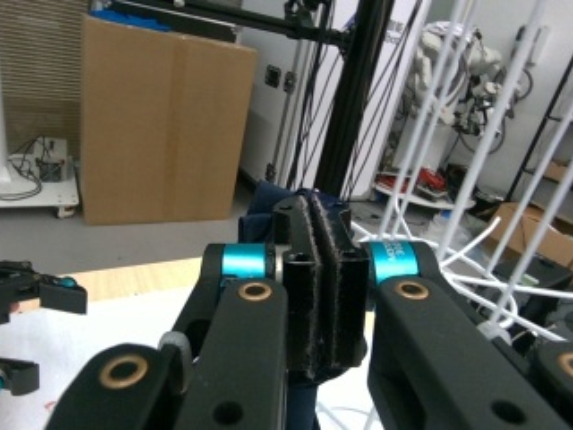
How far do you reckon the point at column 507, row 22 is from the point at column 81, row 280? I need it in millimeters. ~3564 millimeters.
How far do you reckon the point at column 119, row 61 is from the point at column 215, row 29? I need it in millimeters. ~613 millimeters.
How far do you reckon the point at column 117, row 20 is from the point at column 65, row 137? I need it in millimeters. ~968 millimeters.
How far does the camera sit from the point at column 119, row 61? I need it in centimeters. ~158.3 centimeters.
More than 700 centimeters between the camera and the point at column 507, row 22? No.
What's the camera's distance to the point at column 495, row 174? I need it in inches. ~127.1 inches.
